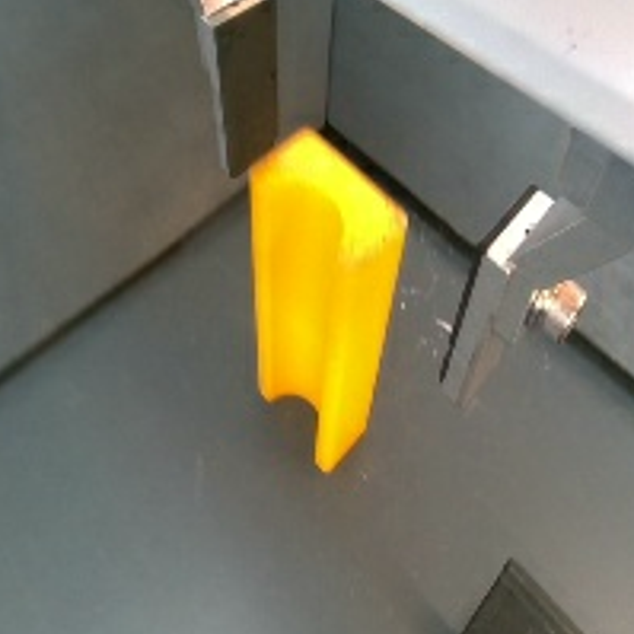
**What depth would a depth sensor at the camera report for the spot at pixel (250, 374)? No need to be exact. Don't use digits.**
Twenty-five centimetres.

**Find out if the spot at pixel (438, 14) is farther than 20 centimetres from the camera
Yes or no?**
No.

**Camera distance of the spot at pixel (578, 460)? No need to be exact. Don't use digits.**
Twenty-four centimetres.

